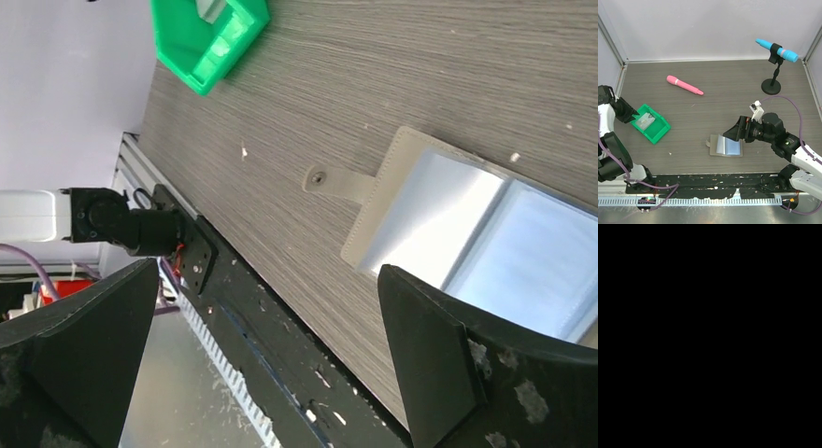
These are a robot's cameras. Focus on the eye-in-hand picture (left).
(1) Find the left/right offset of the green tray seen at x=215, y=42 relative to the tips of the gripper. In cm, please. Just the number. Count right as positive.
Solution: -5.7
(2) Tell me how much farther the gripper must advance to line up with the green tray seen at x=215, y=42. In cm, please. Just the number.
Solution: 32.9
